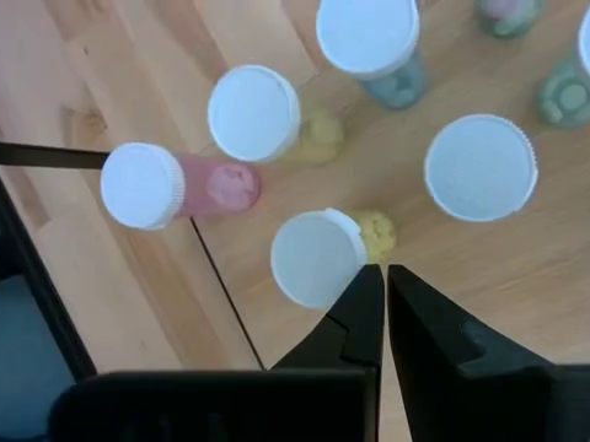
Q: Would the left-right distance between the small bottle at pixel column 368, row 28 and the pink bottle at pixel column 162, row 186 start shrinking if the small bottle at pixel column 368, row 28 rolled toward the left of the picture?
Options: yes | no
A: yes
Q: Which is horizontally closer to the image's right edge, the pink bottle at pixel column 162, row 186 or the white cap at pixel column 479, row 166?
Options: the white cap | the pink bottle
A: the white cap
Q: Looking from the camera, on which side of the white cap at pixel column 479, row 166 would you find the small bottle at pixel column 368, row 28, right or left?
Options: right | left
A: left
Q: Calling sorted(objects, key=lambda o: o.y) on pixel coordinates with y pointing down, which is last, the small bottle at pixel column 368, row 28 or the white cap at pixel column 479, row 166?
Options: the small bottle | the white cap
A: the white cap
